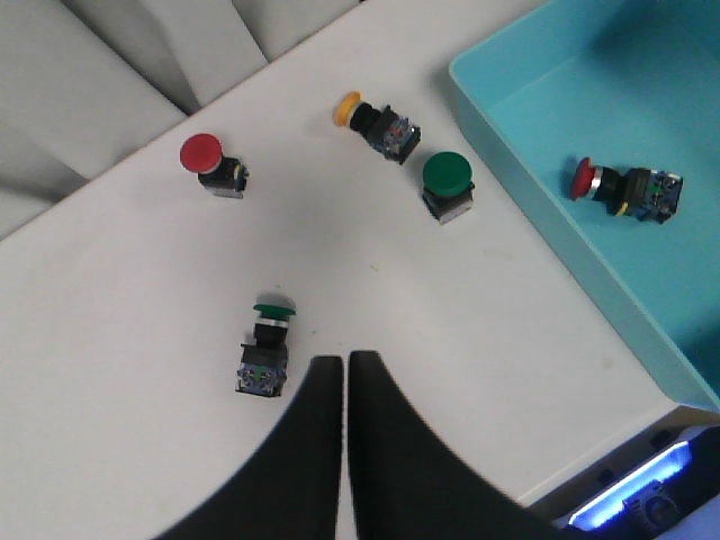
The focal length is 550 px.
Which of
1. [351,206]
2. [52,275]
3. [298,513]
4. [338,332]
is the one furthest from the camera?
[52,275]

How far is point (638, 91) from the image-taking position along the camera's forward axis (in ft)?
1.613

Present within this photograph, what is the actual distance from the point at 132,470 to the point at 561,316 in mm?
394

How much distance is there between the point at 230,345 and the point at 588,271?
310 mm

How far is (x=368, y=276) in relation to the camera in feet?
1.626

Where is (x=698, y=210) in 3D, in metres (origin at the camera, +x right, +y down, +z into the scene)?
(0.274, -0.028, 0.451)

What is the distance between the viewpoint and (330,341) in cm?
48.3

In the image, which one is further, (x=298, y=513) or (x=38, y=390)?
(x=38, y=390)

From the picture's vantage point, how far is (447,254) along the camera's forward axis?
0.489m

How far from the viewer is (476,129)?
45.4 centimetres

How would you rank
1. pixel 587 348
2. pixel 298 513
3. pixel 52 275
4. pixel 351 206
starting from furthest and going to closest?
pixel 52 275
pixel 351 206
pixel 587 348
pixel 298 513

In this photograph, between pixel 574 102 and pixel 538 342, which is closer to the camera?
pixel 538 342

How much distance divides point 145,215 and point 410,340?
29.6 centimetres

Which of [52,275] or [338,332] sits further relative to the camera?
[52,275]

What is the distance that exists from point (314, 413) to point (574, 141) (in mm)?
460

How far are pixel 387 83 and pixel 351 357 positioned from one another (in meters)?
0.474

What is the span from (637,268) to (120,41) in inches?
18.82

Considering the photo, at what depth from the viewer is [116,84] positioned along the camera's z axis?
1.615ft

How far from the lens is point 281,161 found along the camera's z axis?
548 millimetres

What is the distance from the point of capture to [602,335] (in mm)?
446

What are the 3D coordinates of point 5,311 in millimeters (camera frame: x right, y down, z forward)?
(-359, 67, 561)

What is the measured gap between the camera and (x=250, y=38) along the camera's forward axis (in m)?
0.541

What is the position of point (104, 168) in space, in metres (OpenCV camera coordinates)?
(-0.270, -0.081, 0.584)
